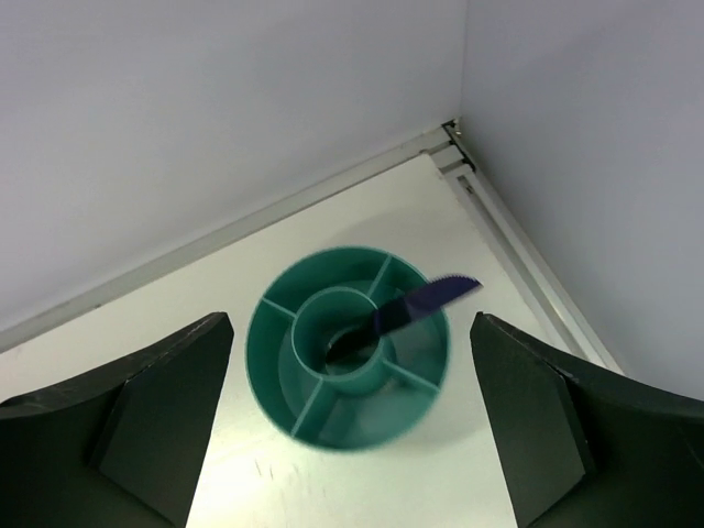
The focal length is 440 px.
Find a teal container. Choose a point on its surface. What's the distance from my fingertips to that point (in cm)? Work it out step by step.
Where the fingertips would meet: pixel (348, 323), depth ≈ 14.9 cm
Teal container: pixel (318, 408), depth ≈ 31.7 cm
Forward = object depth − fingertip depth = 31.7 − 14.9 = 16.8 cm
Right of the fingertips ≈ -2.2 cm
Down from the fingertips ≈ 8.6 cm
Total distance = √(forward² + right² + down²) = √(16.8² + (-2.2)² + 8.6²) = 19.0 cm
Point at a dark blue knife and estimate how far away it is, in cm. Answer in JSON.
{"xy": [424, 303], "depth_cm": 22.4}
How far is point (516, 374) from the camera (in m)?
0.108
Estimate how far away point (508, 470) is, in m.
0.114
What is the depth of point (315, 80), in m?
0.374
